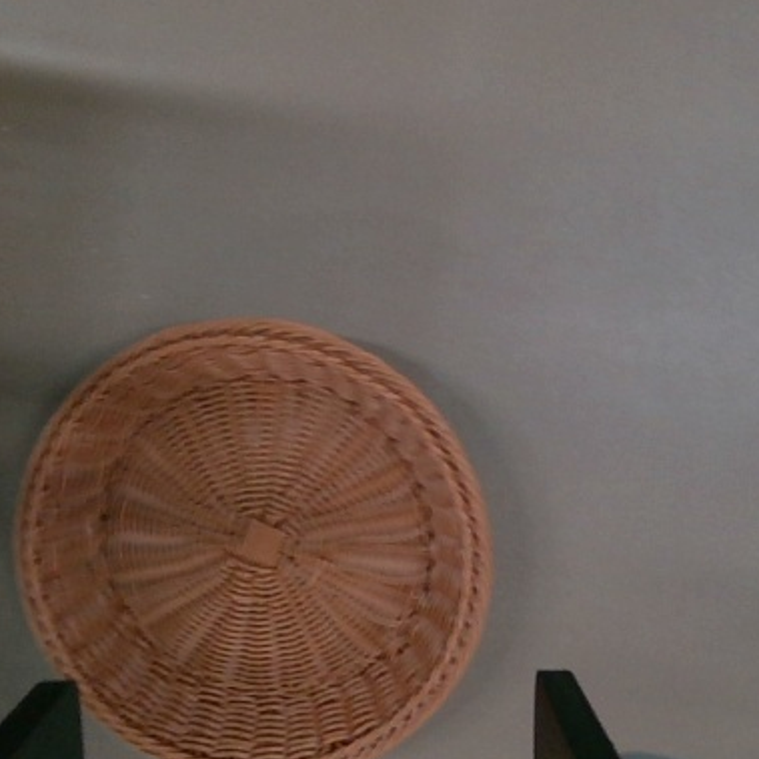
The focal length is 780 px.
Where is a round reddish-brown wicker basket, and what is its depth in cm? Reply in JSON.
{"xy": [253, 551], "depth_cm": 51.0}
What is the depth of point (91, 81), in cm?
49.5
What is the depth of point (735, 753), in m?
0.54
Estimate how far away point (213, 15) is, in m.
0.49
